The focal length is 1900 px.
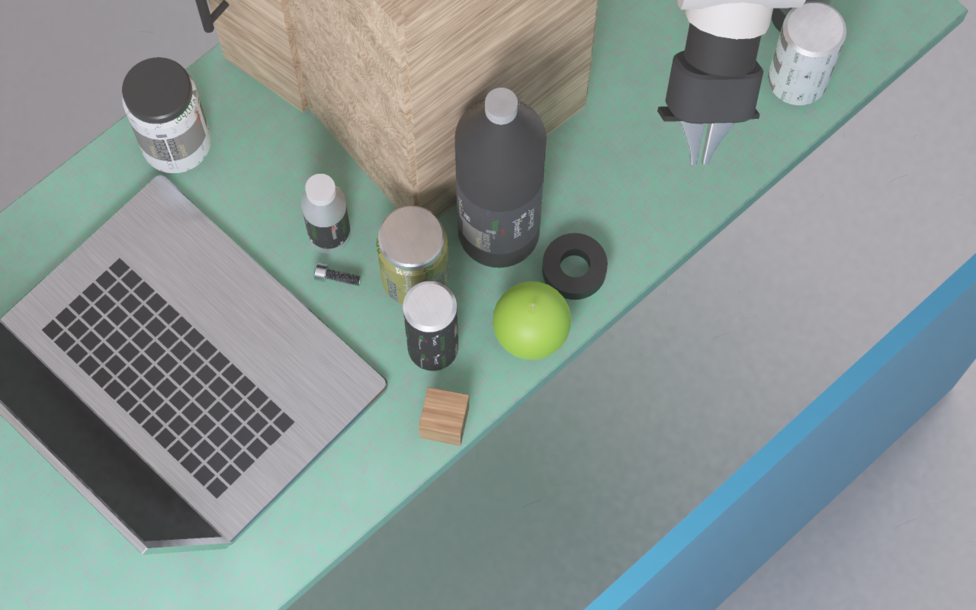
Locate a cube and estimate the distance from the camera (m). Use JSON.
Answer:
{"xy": [444, 416], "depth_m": 1.924}

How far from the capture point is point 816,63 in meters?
1.991

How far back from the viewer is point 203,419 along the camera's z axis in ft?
6.410

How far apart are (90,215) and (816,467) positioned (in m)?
0.855

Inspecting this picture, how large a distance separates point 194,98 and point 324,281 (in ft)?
0.767

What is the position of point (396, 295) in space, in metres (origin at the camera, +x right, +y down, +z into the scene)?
(-0.095, -0.010, 1.984)

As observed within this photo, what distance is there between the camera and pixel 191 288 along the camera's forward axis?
200.3 centimetres

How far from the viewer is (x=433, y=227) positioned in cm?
191.3

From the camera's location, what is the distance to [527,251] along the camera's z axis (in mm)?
2011

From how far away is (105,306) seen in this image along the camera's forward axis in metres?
1.995

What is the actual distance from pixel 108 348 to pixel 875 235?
4.657 ft

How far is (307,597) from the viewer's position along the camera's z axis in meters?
2.782

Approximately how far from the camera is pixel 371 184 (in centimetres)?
205.7

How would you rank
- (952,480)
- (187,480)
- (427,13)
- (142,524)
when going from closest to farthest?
(427,13) < (142,524) < (187,480) < (952,480)

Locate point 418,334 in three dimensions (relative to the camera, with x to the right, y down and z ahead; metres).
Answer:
(-0.068, 0.029, 1.877)

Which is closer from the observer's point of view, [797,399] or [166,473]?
[166,473]

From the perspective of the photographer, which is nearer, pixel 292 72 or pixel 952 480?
pixel 292 72

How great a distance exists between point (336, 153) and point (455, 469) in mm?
887
